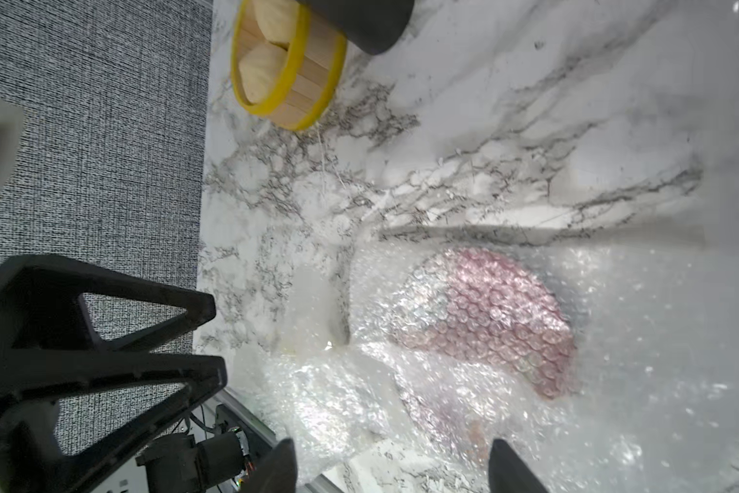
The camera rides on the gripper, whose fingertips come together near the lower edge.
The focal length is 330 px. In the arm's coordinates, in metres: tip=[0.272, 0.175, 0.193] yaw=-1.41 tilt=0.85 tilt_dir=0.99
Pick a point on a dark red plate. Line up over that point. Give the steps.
Dark red plate: at (490, 314)
Going straight down, the gripper lands at: (555, 368)
Offset right in the image ≈ -0.042 m
Offset up in the image ≈ 0.034 m
Image right, in the arm's axes = (cos(yaw), sin(yaw)) = (cos(-1.41), sin(-1.41)) = (0.160, -0.987)
Image up, in the arm's axes = (-sin(yaw), cos(yaw)) = (0.987, 0.160)
Move = offset right × image right + offset up × image up = -0.042 × (0.160, -0.987) + 0.034 × (0.987, 0.160) = (0.027, 0.047) m
Target = tip + move = (0.272, 0.175) + (0.027, 0.047) = (0.299, 0.222) m
Distance to move = √(0.027² + 0.047²) = 0.054 m
Lined up already (within 0.02 m)? 0.054 ≥ 0.02, so no
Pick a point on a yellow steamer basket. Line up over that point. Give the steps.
Yellow steamer basket: at (287, 66)
Going straight down, the gripper lands at: (555, 368)
Offset right in the image ≈ -0.249 m
Offset up in the image ≈ 0.278 m
Image right, in the arm's axes = (cos(yaw), sin(yaw)) = (cos(-1.41), sin(-1.41)) = (0.160, -0.987)
Image up, in the arm's axes = (-sin(yaw), cos(yaw)) = (0.987, 0.160)
Move = offset right × image right + offset up × image up = -0.249 × (0.160, -0.987) + 0.278 × (0.987, 0.160) = (0.235, 0.290) m
Target = tip + move = (0.272, 0.175) + (0.235, 0.290) = (0.507, 0.465) m
Distance to move = √(0.235² + 0.290²) = 0.373 m
Lined up already (within 0.02 m)? 0.373 ≥ 0.02, so no
